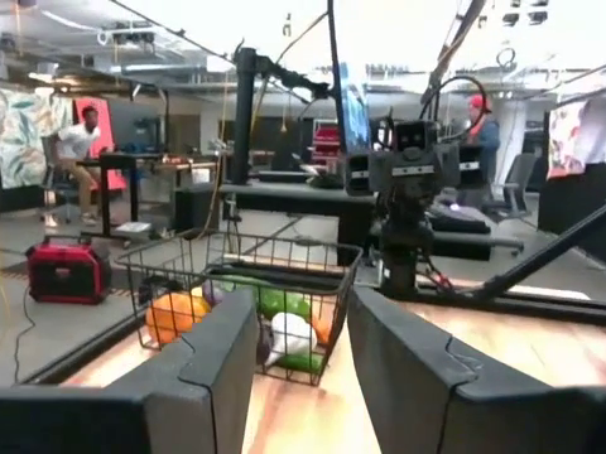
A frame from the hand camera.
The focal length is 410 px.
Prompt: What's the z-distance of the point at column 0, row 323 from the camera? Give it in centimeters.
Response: About 235.6 cm

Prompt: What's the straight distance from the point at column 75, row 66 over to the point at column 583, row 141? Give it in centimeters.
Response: About 622.1 cm

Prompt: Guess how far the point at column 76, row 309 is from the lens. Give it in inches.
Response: About 102.6 in

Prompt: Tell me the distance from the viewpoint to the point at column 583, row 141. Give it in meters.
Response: About 4.698 m

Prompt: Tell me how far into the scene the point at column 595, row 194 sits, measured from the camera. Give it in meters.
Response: About 4.434 m

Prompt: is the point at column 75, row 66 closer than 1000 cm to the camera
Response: Yes

